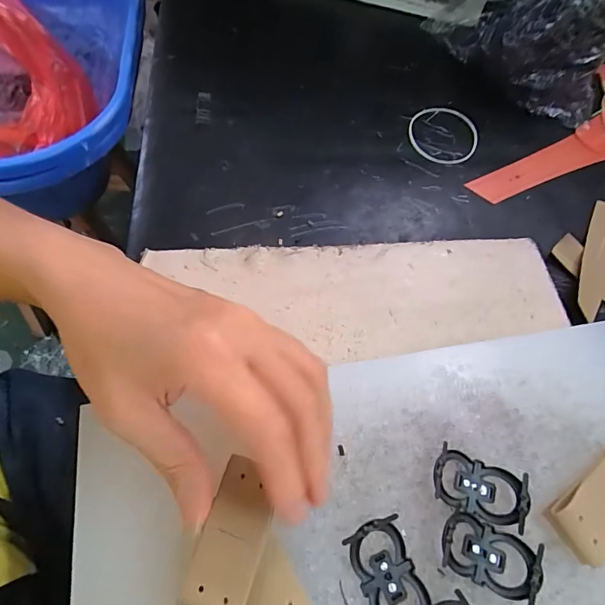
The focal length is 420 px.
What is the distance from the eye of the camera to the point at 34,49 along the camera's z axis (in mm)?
460

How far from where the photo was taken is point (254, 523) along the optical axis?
7.22 inches

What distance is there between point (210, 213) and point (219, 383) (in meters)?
0.22

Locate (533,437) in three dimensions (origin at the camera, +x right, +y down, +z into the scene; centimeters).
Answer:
(13.0, 7.6, 23.4)

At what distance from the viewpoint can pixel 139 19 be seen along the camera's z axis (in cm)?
47.5

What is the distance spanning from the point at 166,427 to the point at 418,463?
0.432 feet

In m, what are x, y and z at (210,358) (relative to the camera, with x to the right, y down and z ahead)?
(-0.034, 0.020, 0.153)

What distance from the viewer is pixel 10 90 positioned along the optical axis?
0.59 m

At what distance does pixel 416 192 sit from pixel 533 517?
26.3cm

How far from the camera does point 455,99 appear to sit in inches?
17.13

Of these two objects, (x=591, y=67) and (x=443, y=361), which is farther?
(x=591, y=67)

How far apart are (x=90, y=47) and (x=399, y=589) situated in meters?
0.87

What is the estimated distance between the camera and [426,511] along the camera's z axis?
0.21m

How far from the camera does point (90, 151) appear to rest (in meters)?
0.41

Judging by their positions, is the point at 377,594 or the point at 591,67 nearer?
the point at 377,594

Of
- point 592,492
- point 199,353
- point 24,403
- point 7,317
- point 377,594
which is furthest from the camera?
point 7,317

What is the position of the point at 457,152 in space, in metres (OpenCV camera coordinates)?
(0.150, -0.144, 0.402)

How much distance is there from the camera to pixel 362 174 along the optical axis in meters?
0.38

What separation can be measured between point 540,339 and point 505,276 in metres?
0.06

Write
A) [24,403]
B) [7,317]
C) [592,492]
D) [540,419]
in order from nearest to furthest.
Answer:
[592,492]
[540,419]
[24,403]
[7,317]

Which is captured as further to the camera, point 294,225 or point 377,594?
point 294,225

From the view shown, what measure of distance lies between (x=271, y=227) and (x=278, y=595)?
0.25 meters

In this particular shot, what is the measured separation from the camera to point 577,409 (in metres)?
0.25
